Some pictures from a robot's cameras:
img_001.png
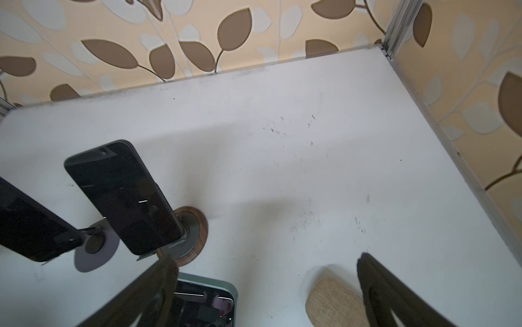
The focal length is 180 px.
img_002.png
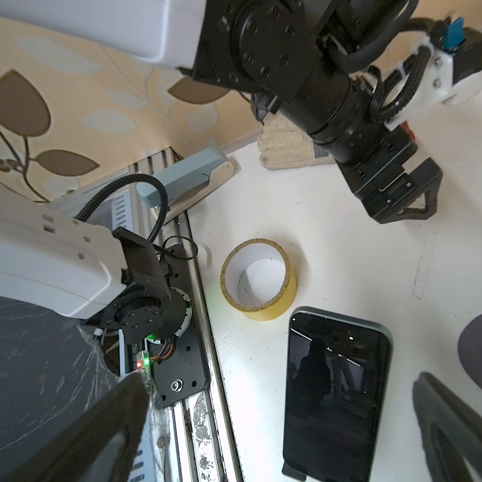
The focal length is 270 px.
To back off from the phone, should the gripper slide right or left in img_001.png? Right
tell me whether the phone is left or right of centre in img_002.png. Right
